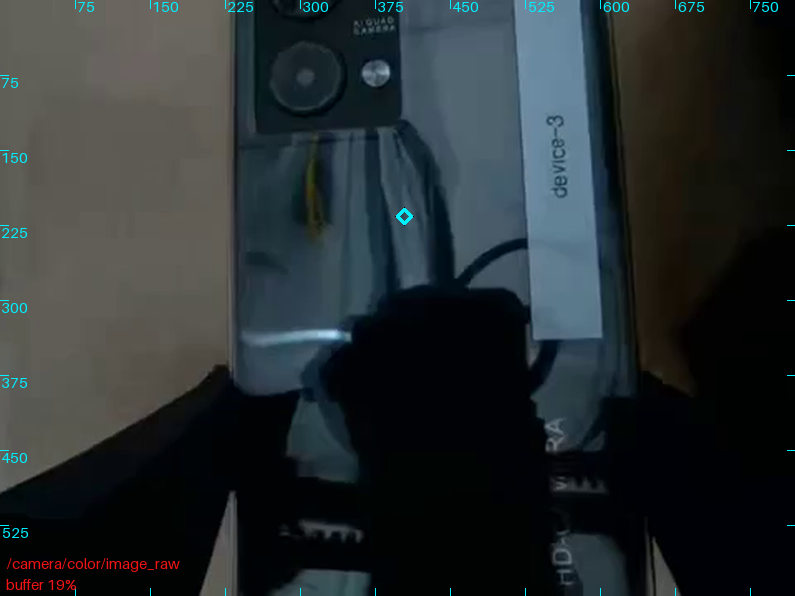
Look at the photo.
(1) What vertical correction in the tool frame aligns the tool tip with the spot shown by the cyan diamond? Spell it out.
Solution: Up four centimetres
